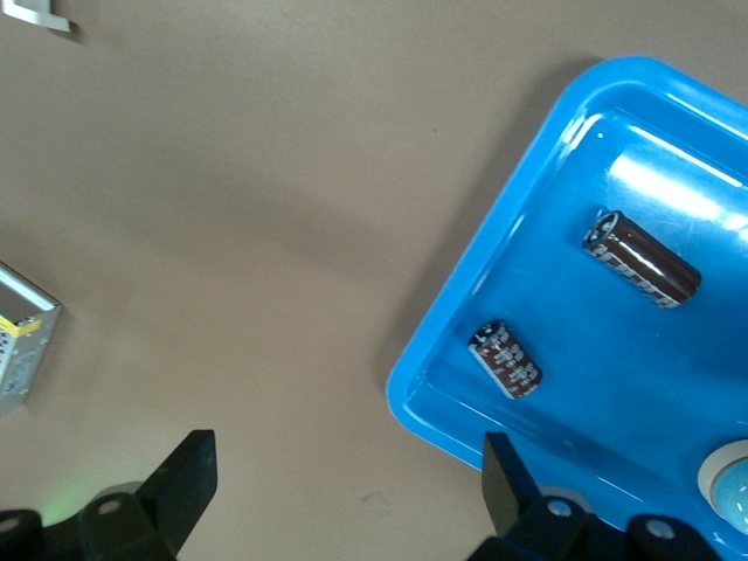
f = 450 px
(1) I'm trying to aim at the perforated metal box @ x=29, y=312 — tell me the sideways and up/down shift. In inches, please.
Solution: left by 11 inches, up by 1 inch
(2) I'm trying to aim at the dark brown capacitor @ x=616, y=242 — tell me the sideways and up/down shift. In inches, please.
Solution: right by 6 inches, up by 3 inches
(3) what is distance of the perforated metal box to the camera
In inches, please.
Solution: 14 inches
(4) Which way must you shift to be aligned with the blue tray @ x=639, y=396: left or right?
Solution: right
(5) distance camera the blue tray
In inches, please.
Solution: 12 inches
(6) how far ahead along the gripper direction is the dark brown capacitor @ x=616, y=242
In inches, please.
Solution: 4 inches
